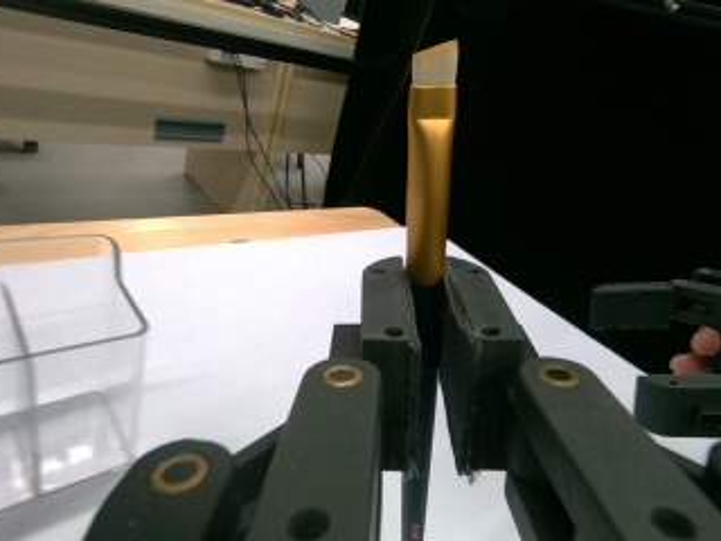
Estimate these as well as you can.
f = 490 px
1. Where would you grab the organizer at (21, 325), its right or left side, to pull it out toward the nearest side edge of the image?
left
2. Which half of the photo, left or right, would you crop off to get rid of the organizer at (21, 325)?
left
